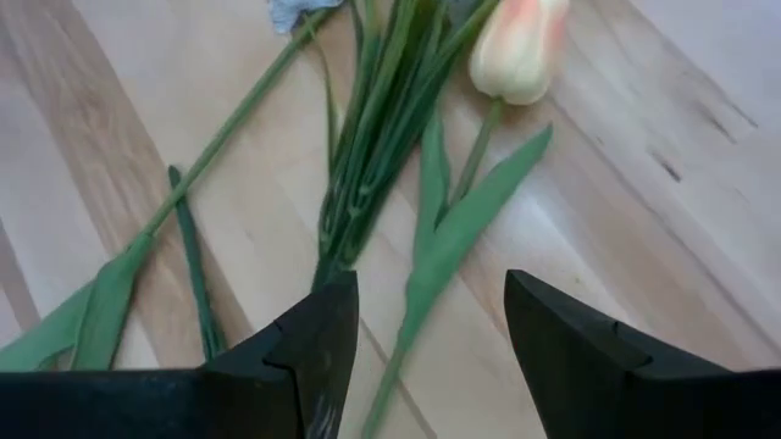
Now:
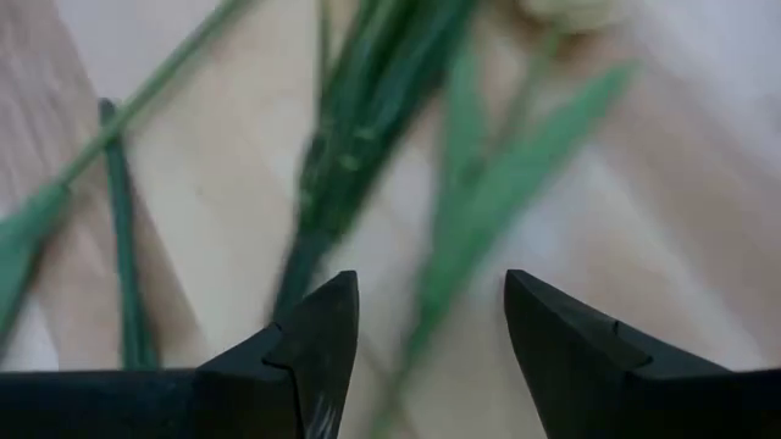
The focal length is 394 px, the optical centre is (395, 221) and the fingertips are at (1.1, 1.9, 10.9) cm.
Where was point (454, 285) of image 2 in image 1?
[433, 295]
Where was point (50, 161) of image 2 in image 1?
[135, 215]
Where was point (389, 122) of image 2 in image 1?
[382, 180]
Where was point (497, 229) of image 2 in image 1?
[463, 255]
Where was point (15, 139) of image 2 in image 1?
[106, 198]
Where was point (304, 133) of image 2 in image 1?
[321, 191]
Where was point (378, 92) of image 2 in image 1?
[373, 158]
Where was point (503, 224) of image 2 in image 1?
[468, 251]
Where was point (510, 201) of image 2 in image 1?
[472, 232]
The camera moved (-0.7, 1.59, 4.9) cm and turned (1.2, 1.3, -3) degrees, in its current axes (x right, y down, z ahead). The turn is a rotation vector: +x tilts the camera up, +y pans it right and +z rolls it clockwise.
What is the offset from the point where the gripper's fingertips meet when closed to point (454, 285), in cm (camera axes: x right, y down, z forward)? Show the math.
Same point in image 1: (433, 295)
Lens distortion: small
Corrected for the turn = (433, 295) rotated by (-1.2, -1.3, 3) degrees = (420, 305)
Shift in x = 420 - 454 = -34 px
Pixels from centre = 420 - 395 = 25 px
Depth = (focal length * move right - pixels from centre * move ahead) / shift = (394 * (-0.7) - 25 * 4.9) / (-34) = (-275.8 - 122.5) / (-34) = -398.3 / (-34) = 11.7 cm
Right of the camera = (x - centre x) * depth / focal length = (454 - 395) * 11.7 / 394 = 1.8 cm
Down from the camera = (y - centre y) * depth / focal length = (285 - 221) * 11.7 / 394 = 1.9 cm
Offset = (right, down, depth) - fingertips = (1.8, 1.9, 11.7) - (1.1, 1.9, 10.9) = (0.7, 0.0, 0.8) cm
Would the fingertips close on that exact spot? maybe
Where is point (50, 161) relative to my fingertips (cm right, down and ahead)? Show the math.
Same point in image 1: (135, 215)
Lens distortion: small
Corrected for the turn = (135, 215) rotated by (-1.2, -1.3, 3) degrees = (123, 209)
Shift in x = 123 - 50 = 73 px
Pixels from centre = 123 - 395 = -272 px
Depth = (focal length * move right - pixels from centre * move ahead) / shift = (394 * (-0.7) - (-272) * 4.9) / 73 = (-275.8 - (-1332.8)) / 73 = 1057 / 73 = 14.5 cm
Right of the camera: about -13.0 cm
Down from the camera: about -2.2 cm
Offset = (right, down, depth) - fingertips = (-13.0, -2.2, 14.5) - (1.1, 1.9, 10.9) = (-14.1, -4.1, 3.6) cm
Would the fingertips close on that exact spot? no
